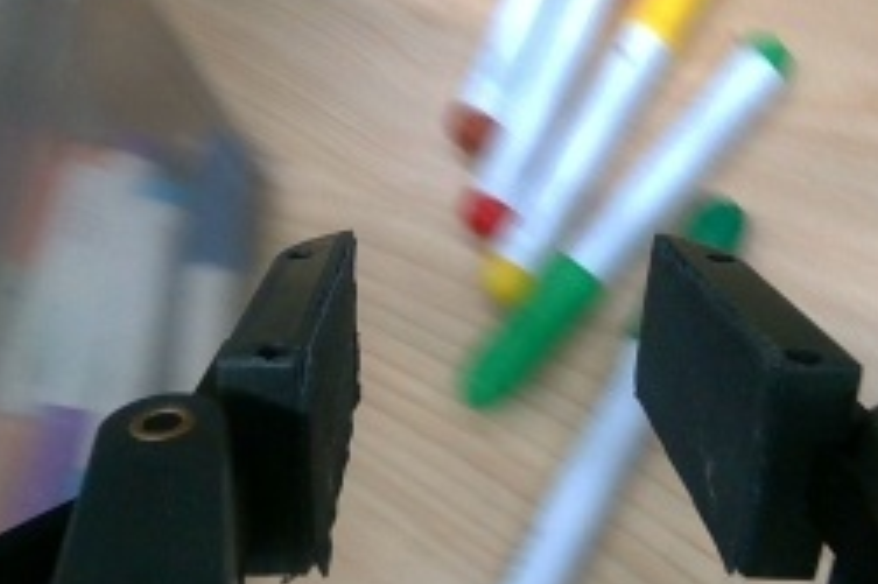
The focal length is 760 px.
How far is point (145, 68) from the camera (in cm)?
24.9
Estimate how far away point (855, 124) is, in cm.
21.7
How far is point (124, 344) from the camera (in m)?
0.221
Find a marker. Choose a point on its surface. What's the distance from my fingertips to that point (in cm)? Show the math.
Where the fingertips would meet: at (485, 305), depth ≈ 11.2 cm
Marker: at (697, 145), depth ≈ 21.1 cm
Ahead = object depth − fingertip depth = 21.1 − 11.2 = 9.9 cm
Right of the fingertips ≈ 6.7 cm
Down from the fingertips ≈ -3.9 cm
Distance = √(ahead² + right² + down²) = √(9.9² + 6.7² + (-3.9)²) = 12.6 cm
